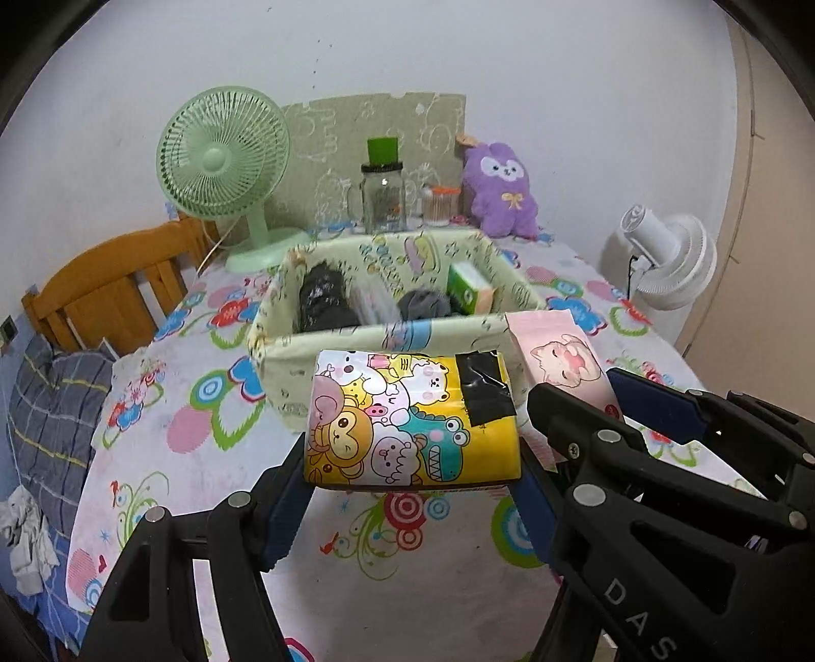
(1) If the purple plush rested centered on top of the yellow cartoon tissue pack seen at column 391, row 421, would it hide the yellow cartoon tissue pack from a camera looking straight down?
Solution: yes
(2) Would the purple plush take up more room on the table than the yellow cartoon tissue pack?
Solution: yes
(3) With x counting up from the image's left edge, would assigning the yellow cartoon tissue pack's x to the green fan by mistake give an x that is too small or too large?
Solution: too large
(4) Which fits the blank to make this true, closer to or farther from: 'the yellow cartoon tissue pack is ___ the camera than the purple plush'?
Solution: closer to
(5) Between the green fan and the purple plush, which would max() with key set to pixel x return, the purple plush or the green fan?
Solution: the purple plush
